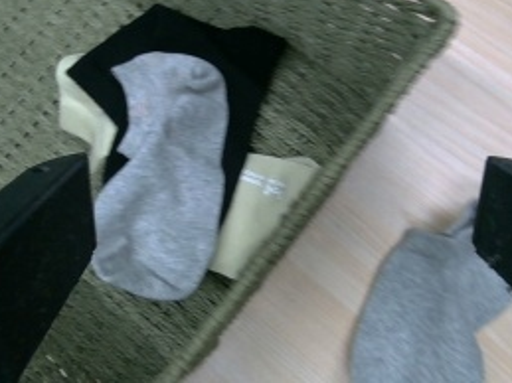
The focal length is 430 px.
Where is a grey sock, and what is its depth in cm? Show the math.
Location: (159, 200)
Edges: (146, 297), (178, 55)
Span in pixels = √((178 - 146)² + (297 - 55)²) = 244 px
Physical span ≈ 14.1 cm
Depth = focal length · physical span / span in pixels = 430 · 14.1 / 244 = 24.8 cm
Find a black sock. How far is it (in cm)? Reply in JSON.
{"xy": [242, 50], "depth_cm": 28.6}
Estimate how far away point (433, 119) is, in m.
0.286
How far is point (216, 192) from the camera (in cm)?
25.2
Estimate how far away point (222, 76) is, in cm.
27.9
